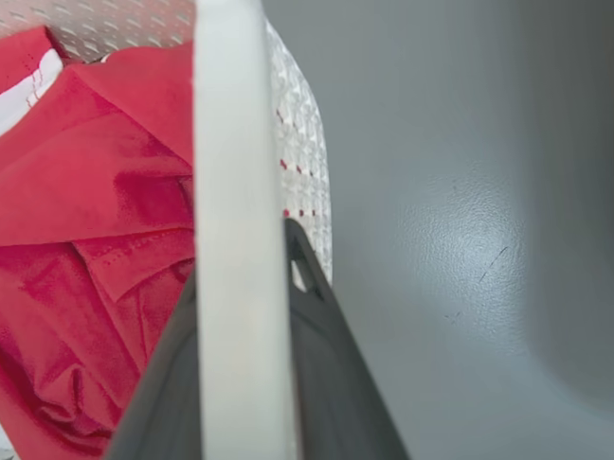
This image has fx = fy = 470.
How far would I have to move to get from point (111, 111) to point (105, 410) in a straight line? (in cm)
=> 11.1 centimetres.
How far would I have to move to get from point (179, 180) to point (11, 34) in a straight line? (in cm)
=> 10.8 centimetres.
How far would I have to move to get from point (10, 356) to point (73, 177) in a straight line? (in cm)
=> 7.4 centimetres.
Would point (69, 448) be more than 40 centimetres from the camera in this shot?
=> No.
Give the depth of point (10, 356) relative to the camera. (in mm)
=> 159 millimetres.
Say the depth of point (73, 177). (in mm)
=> 140 millimetres.
